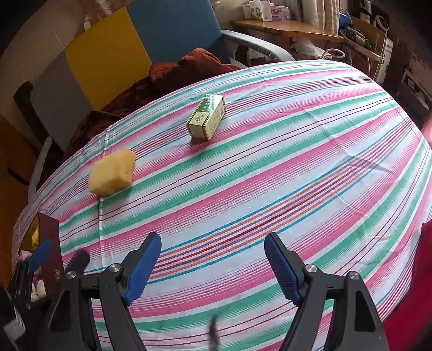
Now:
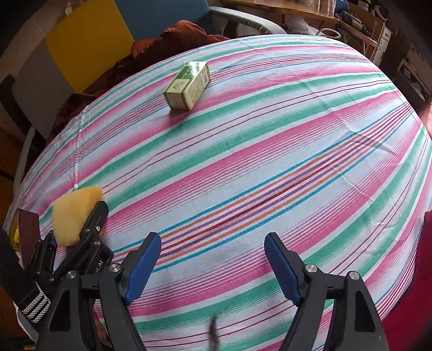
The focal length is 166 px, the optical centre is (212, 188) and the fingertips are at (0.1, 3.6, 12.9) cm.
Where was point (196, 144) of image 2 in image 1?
[214, 171]
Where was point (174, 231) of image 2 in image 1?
[194, 243]
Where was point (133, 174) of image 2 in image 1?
[159, 193]
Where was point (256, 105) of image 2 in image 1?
[266, 137]
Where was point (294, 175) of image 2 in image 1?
[296, 198]
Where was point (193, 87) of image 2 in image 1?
[211, 120]
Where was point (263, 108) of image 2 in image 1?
[271, 139]
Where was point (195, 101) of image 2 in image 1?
[213, 132]
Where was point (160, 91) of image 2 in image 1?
[182, 119]
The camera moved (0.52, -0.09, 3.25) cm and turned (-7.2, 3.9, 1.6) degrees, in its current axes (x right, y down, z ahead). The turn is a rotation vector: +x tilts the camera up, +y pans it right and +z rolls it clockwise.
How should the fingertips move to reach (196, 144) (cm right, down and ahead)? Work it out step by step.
Match in image 1: (214, 171)
Lens distortion: small
Without the rotation = (214, 171) rotated by (7.2, -3.9, -1.6) degrees = (202, 150)
Shift in x = 202 − 196 = 6 px, too small to triangulate
Depth by eye ≈ 17.0 cm
Right of the camera = (x − centre x) × depth ÷ focal length = (196 − 212) × 17.0 ÷ 166 = -1.6 cm
Down from the camera = (y − centre y) × depth ÷ focal length = (144 − 188) × 17.0 ÷ 166 = -4.5 cm
Offset = (right, down, depth) − fingertips = (-1.6, -4.5, 17.0) − (0.1, 3.6, 12.9) = (-1.7, -8.1, 4.1) cm
Between the fingers? no
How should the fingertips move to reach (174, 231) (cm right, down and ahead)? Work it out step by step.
Match in image 1: (194, 243)
Lens distortion: too large to triangulate
Depth by eye ≈ 14.4 cm
Right of the camera ≈ -3.5 cm
Down from the camera ≈ 3.9 cm
Offset = (right, down, depth) − fingertips = (-3.5, 3.9, 14.4) − (0.1, 3.6, 12.9) = (-3.6, 0.3, 1.5) cm
Between the fingers? maybe
